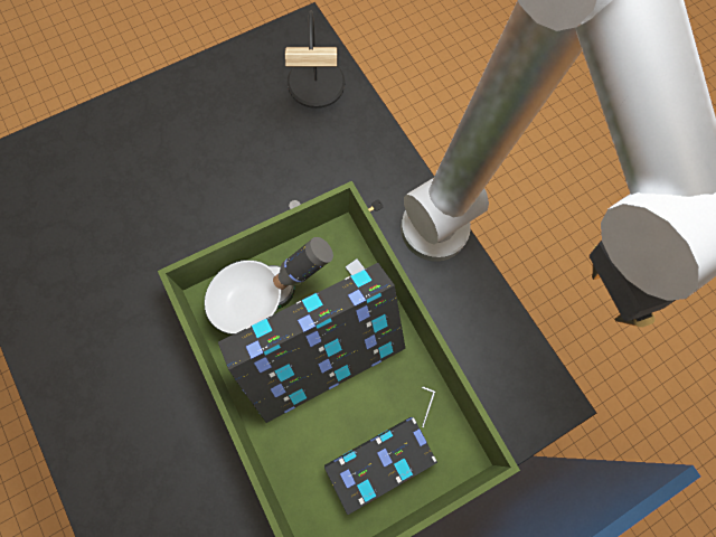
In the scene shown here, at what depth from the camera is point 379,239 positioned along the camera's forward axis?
1026 mm

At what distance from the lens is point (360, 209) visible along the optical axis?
1055 mm

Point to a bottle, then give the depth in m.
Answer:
(303, 263), 0.948 m

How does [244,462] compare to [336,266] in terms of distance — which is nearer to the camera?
[244,462]

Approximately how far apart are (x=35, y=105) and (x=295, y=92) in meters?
1.521

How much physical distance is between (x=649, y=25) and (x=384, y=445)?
76.9cm

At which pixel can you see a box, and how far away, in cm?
(317, 342), 90.9 cm

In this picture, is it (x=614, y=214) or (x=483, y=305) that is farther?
(x=483, y=305)

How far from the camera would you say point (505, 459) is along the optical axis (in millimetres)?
920

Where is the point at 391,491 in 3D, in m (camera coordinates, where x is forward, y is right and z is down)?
(1.000, 0.061, 0.409)

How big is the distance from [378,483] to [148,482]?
1.377ft

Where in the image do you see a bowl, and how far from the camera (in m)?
(242, 295), 1.065 m

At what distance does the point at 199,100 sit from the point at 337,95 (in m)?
0.314

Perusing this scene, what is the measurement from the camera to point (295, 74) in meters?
1.253

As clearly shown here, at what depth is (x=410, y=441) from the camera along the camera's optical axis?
0.985m

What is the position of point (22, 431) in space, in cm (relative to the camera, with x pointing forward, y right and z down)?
(181.3, -111.4, 54.1)

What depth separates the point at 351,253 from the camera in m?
1.140

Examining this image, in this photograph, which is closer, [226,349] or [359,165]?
[226,349]

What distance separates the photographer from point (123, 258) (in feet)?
3.681

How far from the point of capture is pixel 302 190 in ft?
3.882
